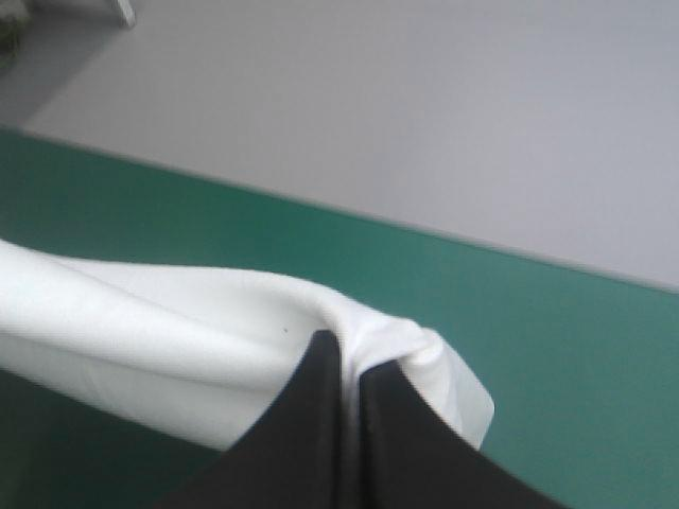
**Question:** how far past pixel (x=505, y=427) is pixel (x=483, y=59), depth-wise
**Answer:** 1429 mm

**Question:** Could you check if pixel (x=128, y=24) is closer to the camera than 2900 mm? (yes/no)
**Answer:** yes

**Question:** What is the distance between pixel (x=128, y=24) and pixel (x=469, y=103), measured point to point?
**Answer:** 1425 mm

